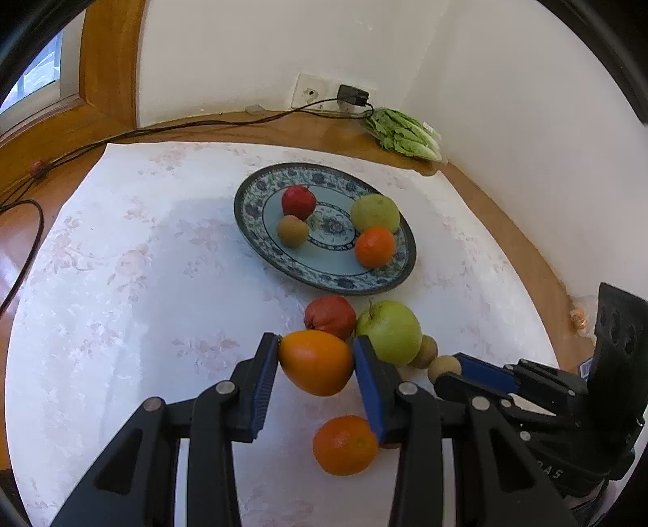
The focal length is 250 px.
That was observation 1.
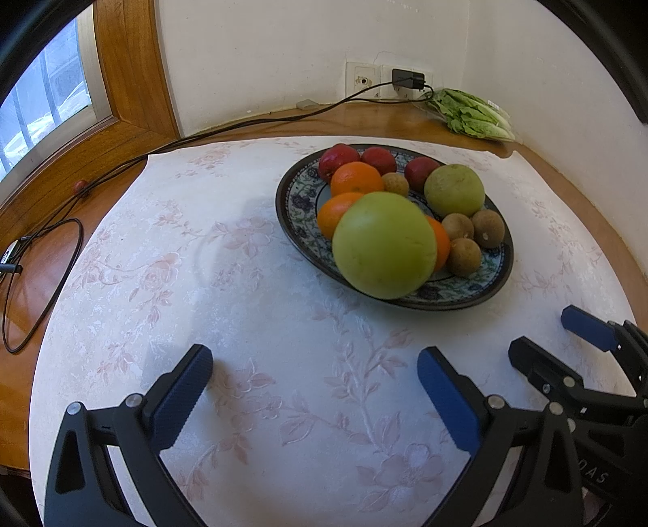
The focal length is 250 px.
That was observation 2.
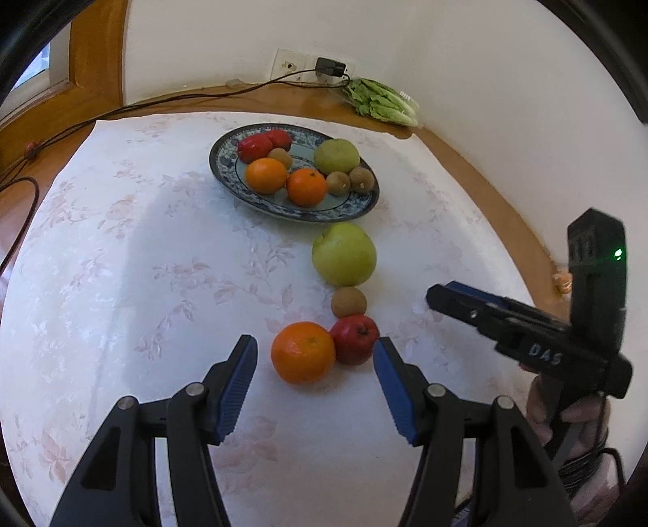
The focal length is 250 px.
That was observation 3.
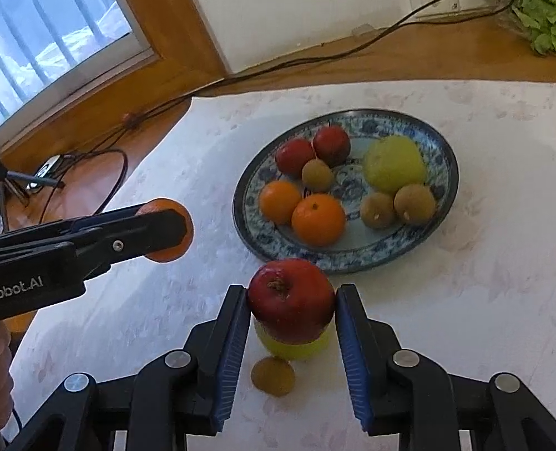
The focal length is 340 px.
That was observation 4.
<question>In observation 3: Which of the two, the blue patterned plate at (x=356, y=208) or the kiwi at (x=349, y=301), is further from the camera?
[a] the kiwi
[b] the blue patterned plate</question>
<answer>[b]</answer>
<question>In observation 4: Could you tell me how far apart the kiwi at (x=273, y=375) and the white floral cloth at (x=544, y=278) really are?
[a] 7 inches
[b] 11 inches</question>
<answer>[a]</answer>
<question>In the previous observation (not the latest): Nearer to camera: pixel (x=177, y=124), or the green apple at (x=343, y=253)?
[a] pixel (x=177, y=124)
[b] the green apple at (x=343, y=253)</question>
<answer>[b]</answer>
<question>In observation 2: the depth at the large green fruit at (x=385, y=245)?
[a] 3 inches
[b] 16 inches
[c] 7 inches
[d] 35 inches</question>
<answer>[a]</answer>
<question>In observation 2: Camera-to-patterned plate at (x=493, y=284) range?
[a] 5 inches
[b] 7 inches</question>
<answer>[a]</answer>
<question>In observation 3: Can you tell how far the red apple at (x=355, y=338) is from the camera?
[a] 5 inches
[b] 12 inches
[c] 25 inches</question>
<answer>[a]</answer>
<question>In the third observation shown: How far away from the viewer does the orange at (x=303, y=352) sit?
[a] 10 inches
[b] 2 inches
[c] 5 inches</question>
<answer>[c]</answer>
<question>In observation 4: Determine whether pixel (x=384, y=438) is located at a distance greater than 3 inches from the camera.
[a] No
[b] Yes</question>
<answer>[b]</answer>
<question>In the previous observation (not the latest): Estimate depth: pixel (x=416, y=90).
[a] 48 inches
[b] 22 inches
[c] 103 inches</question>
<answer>[b]</answer>
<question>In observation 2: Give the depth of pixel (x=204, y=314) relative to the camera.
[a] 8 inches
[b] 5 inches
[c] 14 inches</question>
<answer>[b]</answer>
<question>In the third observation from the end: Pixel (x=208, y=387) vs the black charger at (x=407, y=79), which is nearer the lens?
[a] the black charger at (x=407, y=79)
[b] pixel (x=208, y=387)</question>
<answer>[b]</answer>
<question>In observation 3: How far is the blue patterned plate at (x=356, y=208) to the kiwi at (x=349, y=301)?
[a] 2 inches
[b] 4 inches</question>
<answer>[b]</answer>
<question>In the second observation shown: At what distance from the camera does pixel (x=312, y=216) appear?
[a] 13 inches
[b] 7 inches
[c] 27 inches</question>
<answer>[b]</answer>
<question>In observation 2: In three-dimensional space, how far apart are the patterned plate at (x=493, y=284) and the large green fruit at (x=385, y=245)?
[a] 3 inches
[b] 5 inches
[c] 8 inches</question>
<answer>[a]</answer>
